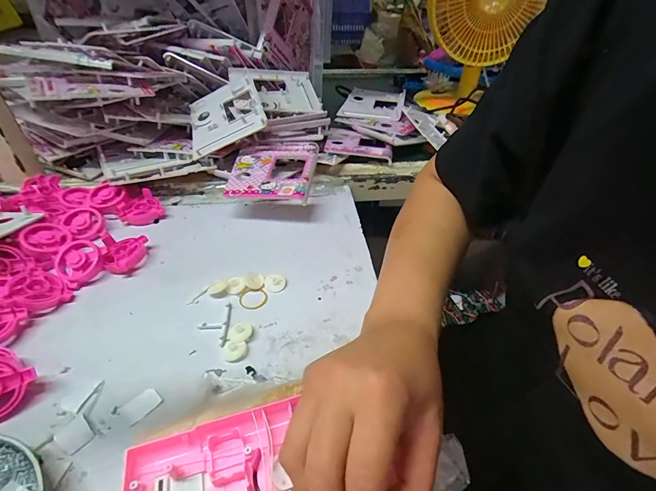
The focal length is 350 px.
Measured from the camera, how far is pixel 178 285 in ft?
1.29

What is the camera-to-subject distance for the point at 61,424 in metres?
0.28

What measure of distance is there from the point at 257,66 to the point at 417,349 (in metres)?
0.58

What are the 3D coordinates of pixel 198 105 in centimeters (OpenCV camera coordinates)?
(-21.2, -22.9, 58.0)

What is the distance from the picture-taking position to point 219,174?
529mm

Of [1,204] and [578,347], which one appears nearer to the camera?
[578,347]

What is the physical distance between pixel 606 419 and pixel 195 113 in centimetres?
61.3

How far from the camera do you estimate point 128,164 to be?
1.700 feet

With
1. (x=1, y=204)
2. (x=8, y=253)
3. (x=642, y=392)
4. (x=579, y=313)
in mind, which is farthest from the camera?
(x=1, y=204)

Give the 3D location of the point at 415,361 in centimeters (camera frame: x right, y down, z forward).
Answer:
(5.0, 6.7, 20.4)

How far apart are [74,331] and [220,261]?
15.8 cm

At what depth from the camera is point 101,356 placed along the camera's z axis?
0.33 m

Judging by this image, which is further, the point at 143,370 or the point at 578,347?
the point at 143,370

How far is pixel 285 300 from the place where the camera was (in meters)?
0.38

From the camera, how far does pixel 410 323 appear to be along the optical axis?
0.25 meters

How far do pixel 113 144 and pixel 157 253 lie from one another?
23.5cm

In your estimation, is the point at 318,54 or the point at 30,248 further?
the point at 318,54

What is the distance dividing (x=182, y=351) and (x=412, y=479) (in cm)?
23.7

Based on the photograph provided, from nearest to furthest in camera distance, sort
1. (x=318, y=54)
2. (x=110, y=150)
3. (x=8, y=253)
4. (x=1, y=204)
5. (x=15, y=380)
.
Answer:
(x=15, y=380) → (x=8, y=253) → (x=1, y=204) → (x=110, y=150) → (x=318, y=54)

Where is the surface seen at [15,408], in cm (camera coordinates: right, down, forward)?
(-25.4, 13.2, 28.8)

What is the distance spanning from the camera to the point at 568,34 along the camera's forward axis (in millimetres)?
210

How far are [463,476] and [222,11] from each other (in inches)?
31.50

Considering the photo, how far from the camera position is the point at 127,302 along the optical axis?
378mm
